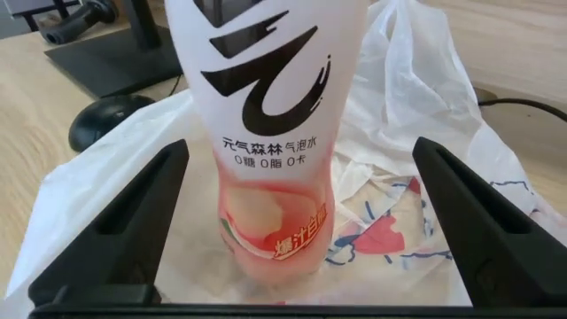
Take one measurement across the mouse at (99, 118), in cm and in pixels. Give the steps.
Actual size ≈ 7.3 cm
Opposite edges: (68, 140), (134, 95)
Size in the image = √((134 - 68)² + (140 - 95)²) = 80 px
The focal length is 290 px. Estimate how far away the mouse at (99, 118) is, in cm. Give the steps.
Depth = focal length · actual size / size in the image = 290 · 7.3 / 80 = 26.5 cm
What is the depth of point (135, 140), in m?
0.142
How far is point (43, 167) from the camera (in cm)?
25.1
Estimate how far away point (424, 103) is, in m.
0.206
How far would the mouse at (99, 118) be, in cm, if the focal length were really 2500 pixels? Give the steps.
Depth = focal length · actual size / size in the image = 2500 · 7.3 / 80 = 228.1 cm
